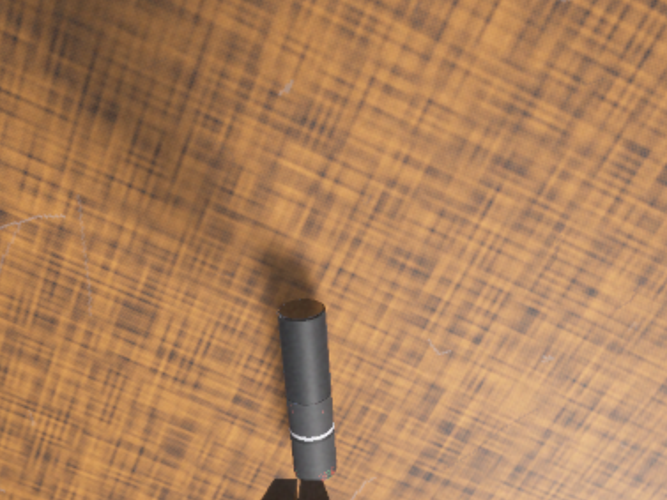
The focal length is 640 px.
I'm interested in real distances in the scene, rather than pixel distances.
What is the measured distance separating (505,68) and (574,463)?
98mm

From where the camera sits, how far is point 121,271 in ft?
0.481

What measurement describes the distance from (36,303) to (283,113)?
0.074m

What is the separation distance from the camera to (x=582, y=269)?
0.136m

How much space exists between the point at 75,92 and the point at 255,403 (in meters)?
0.080

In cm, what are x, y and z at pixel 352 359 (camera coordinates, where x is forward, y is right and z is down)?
(15.0, 0.5, 2.6)

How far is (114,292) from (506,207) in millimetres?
89

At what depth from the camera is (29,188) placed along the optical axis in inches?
5.55

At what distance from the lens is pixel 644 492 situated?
157 mm

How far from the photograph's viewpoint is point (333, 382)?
153 mm

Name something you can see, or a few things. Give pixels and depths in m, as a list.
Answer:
- battery [308, 387]: 0.142 m

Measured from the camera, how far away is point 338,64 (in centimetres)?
12.5

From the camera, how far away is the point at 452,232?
13.6 centimetres

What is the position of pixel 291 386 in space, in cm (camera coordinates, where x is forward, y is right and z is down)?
(14.3, -0.9, 3.0)

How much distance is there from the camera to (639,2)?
115 millimetres
